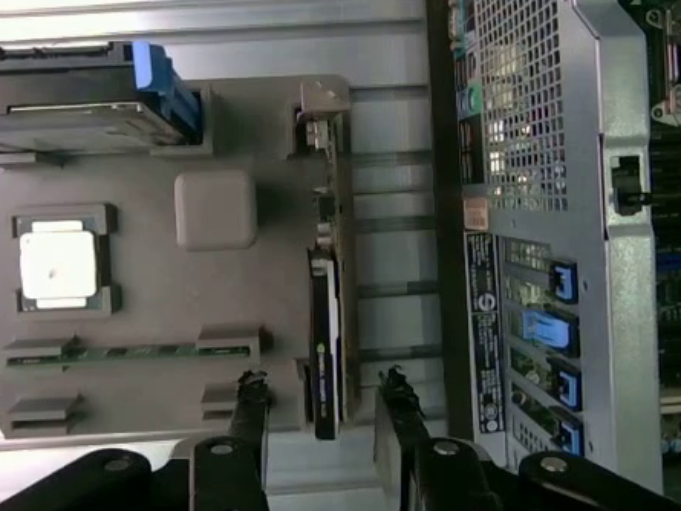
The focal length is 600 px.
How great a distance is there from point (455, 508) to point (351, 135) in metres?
0.296

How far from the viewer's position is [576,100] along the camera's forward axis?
21.8cm

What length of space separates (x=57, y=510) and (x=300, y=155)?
0.263 meters

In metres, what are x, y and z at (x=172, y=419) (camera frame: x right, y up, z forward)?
(-0.101, -0.098, 0.360)

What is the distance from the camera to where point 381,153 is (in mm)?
367

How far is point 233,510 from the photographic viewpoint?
86mm

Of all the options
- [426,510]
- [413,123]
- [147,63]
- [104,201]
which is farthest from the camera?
[413,123]

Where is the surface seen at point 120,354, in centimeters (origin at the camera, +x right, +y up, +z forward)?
(-12.5, -5.6, 33.5)

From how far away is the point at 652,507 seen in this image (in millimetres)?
92

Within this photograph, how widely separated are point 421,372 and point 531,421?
0.240 ft

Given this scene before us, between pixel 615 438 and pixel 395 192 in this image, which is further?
pixel 395 192

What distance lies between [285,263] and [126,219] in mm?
98

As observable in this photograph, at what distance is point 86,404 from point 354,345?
163 mm

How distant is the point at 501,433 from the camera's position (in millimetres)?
371

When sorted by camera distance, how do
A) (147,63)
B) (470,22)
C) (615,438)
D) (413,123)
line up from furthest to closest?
(413,123) → (470,22) → (615,438) → (147,63)

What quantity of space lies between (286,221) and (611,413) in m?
0.204

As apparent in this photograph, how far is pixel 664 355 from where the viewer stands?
37.7 centimetres

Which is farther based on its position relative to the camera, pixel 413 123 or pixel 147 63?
pixel 413 123

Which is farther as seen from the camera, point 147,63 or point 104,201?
point 104,201

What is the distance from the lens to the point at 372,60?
1.183ft

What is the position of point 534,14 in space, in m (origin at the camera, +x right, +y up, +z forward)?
(0.079, 0.098, 0.244)

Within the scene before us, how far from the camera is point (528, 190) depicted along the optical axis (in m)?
0.268

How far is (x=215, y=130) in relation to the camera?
320 millimetres
